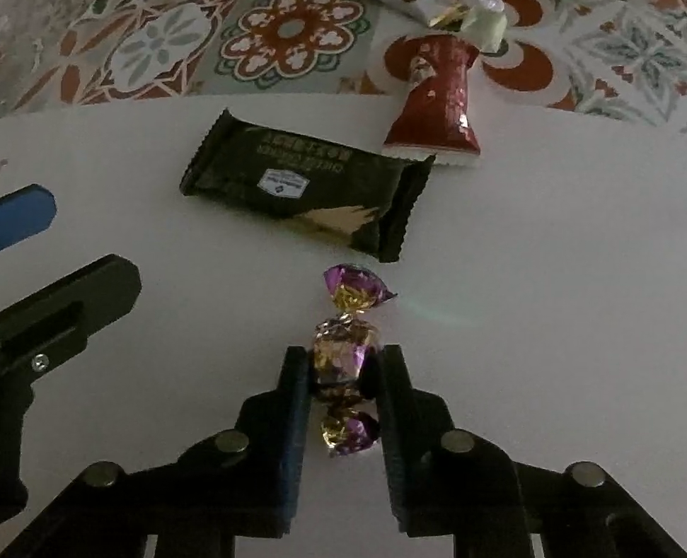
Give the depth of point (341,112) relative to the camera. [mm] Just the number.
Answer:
168
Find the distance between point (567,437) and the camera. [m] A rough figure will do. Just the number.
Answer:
0.11
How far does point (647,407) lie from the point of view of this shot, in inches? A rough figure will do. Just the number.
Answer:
4
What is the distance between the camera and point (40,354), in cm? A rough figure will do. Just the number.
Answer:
8
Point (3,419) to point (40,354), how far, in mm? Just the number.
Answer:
20
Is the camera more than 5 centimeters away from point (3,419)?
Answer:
yep
